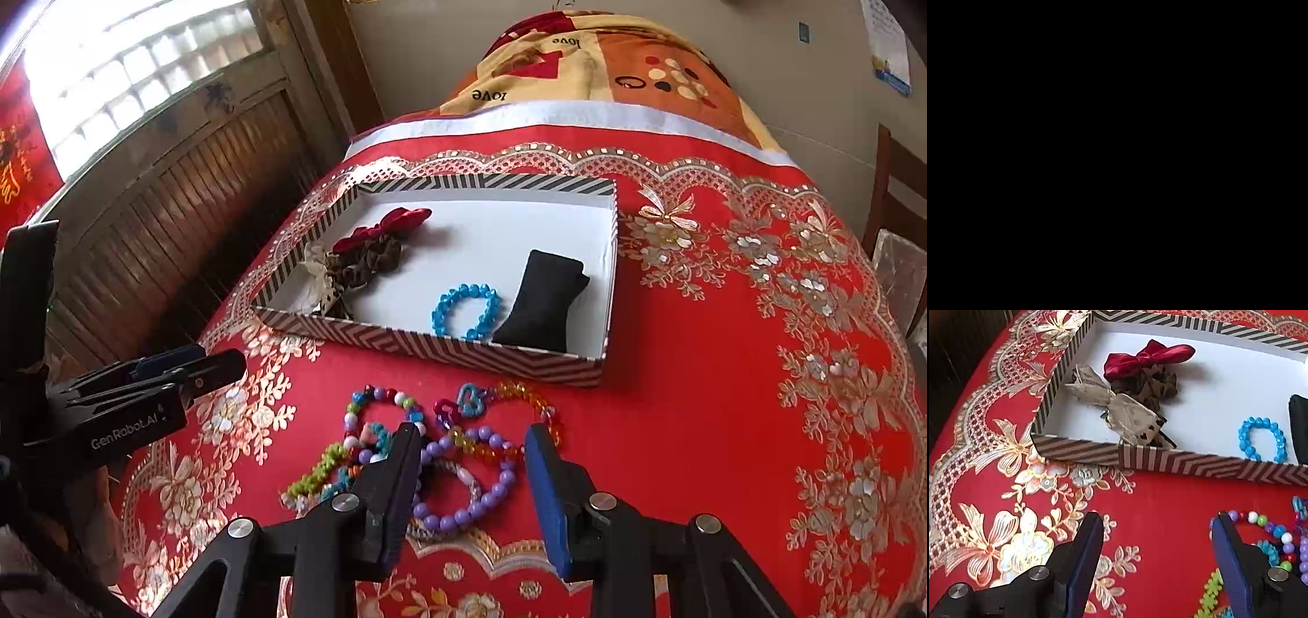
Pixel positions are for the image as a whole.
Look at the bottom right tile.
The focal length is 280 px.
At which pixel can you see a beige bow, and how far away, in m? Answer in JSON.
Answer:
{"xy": [1110, 403], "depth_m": 0.256}

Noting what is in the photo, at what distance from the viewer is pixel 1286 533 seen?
7.56 inches

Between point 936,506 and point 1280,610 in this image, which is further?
point 936,506

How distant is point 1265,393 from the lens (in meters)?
0.30

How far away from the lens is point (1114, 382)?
283mm

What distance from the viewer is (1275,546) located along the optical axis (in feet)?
0.63

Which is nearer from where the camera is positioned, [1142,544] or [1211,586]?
[1211,586]

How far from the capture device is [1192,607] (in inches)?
7.24

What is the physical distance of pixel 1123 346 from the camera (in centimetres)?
35.2

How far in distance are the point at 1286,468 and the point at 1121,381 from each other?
182mm

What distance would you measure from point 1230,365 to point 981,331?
502mm

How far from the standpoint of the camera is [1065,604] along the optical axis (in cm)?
7.3

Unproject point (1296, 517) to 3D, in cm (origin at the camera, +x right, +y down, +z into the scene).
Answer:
(15.5, 4.9, 20.9)

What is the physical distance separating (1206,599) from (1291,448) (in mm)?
179

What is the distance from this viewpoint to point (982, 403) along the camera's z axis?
0.31 metres

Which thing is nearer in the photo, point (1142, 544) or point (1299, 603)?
point (1299, 603)

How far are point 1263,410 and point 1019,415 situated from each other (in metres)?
0.28

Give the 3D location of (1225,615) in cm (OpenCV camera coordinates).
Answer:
(7.4, 11.3, 17.4)
